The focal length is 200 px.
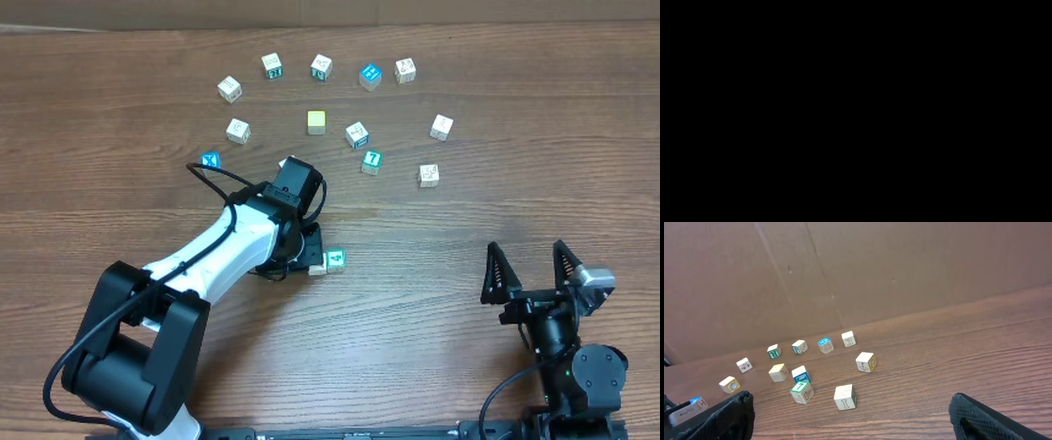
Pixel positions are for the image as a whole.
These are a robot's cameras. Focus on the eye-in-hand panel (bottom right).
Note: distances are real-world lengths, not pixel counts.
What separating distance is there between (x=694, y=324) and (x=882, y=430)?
838 millimetres

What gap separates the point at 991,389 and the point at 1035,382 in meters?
0.059

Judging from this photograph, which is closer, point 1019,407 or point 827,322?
point 1019,407

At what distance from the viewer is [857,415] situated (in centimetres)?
32.2

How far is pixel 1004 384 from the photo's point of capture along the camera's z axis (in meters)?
0.291

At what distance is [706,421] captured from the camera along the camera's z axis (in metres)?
0.066

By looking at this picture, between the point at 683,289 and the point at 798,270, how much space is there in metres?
0.445

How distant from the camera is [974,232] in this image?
49.9cm

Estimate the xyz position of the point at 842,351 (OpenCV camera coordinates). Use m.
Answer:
(-0.037, 0.057, 0.522)

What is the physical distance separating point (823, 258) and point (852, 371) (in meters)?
0.341

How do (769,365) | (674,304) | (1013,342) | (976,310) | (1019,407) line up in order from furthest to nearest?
(674,304)
(769,365)
(976,310)
(1013,342)
(1019,407)

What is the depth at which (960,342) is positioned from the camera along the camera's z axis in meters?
0.413

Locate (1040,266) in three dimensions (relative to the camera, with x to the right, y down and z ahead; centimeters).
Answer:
(48.8, -16.9, 51.9)

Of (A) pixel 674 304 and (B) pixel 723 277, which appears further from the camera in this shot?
(A) pixel 674 304

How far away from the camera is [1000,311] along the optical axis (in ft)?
1.569

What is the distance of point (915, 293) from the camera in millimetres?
587

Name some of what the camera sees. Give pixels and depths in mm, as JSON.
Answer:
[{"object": "cardboard wall", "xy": [846, 270], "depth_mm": 579}]

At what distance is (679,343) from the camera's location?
82.0 centimetres
